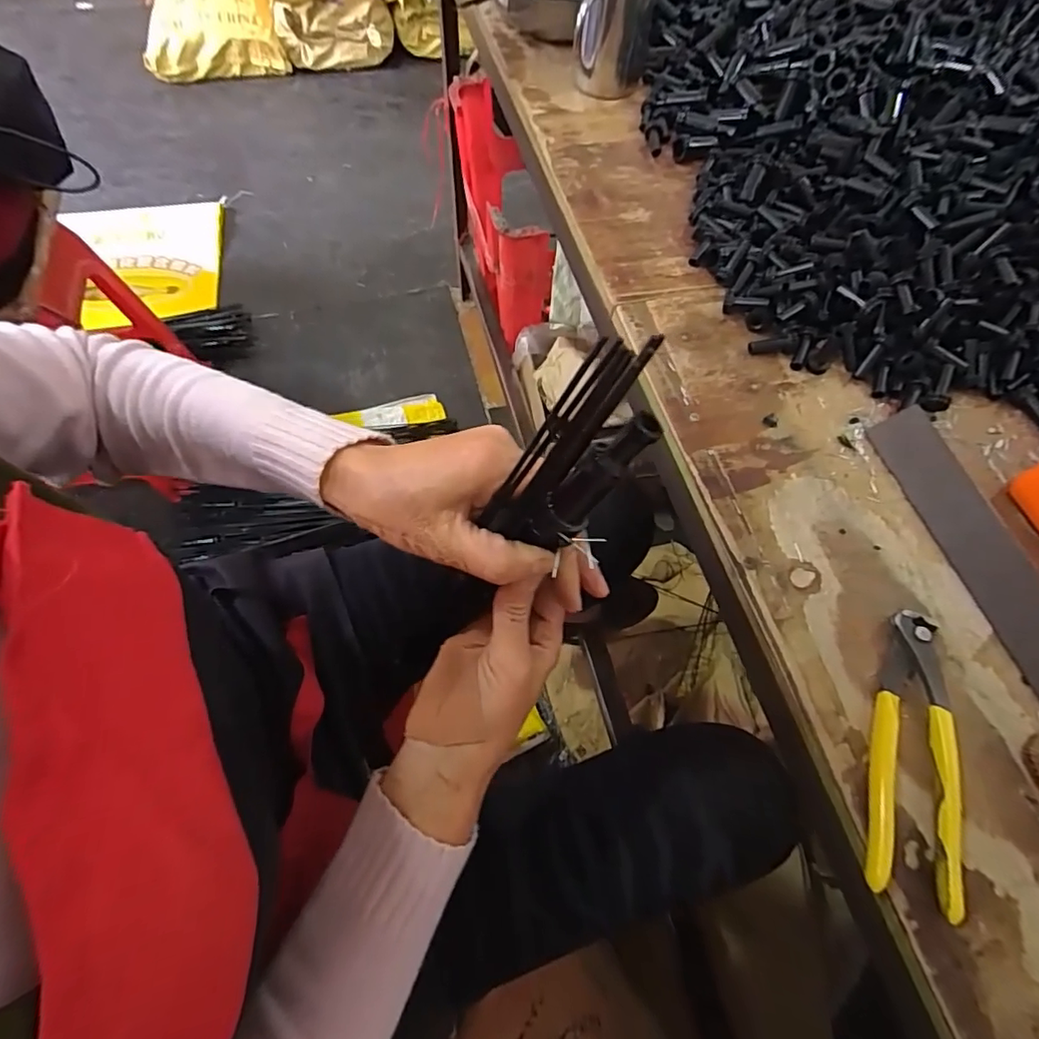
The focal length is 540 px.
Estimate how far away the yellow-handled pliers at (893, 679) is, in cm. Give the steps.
Opposite edges: (935, 625), (947, 921)
Physical span parallel to the image plane ≈ 17.9 cm
Apparent span = sqrt((947 - 935)^2 + (921 - 625)^2) = 296 px
Distance from the camera = focal length * physical span / apparent span = 540 * 17.9 / 296 = 32.7 cm
